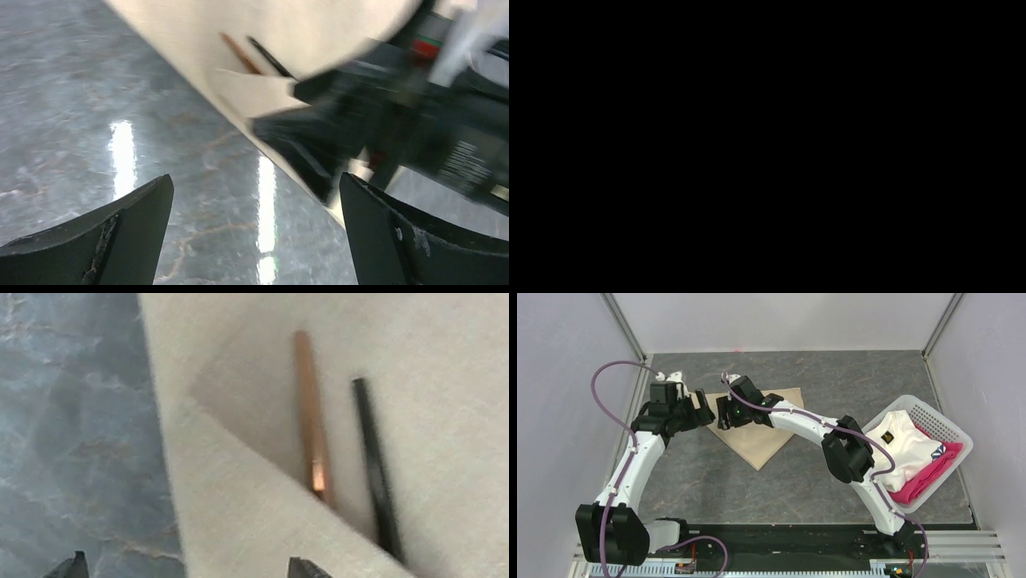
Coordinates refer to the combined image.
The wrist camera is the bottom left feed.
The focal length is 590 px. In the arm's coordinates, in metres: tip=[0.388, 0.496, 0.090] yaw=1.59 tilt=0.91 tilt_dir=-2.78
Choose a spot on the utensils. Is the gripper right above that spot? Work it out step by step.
Utensils: at (313, 423)
Going straight down, the gripper lands at: (261, 545)
Gap right in the picture ≈ 0.018 m
Gap up in the picture ≈ 0.043 m
Picture right, in the arm's axes = (cos(yaw), sin(yaw)) = (cos(1.59), sin(1.59)) = (-0.019, 1.000)
Picture up, in the arm's axes = (-sin(yaw), cos(yaw)) = (-1.000, -0.019)
Move = gap right × picture right + gap up × picture up = 0.018 × (-0.019, 1.000) + 0.043 × (-1.000, -0.019) = (-0.043, 0.017) m
Target = tip + move = (0.388, 0.496) + (-0.043, 0.017) = (0.345, 0.513) m
Distance to move = √((-0.043)² + 0.017²) = 0.046 m
Lined up (within 0.02 m)? 0.046 ≥ 0.02, so no
